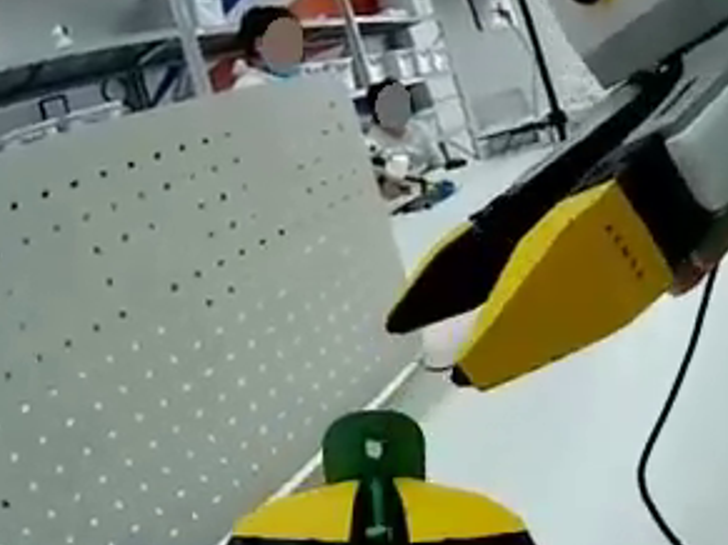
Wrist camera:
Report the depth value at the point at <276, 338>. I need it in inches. 19.1
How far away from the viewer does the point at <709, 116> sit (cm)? 10.6
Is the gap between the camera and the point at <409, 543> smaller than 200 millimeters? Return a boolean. true
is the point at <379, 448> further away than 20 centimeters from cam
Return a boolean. false
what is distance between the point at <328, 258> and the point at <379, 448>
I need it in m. 0.430
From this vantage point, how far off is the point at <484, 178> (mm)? 1729
